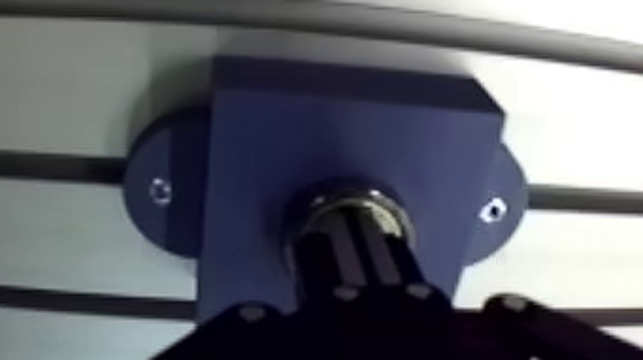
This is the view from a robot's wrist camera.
does the bearing at pixel (315, 212) exceed 13cm in distance from the camera
[A] Yes [B] No
Answer:
[A]
What distance is the blue housing at pixel (255, 161) from the camera at?
[A] 17.8cm [B] 10.2cm
Answer:
[A]
How far does the surface at (44, 311) sit from the bearing at pixel (315, 212)?
[A] 35.4cm [B] 19.4cm [C] 5.8cm [D] 10.6cm
Answer:
[D]
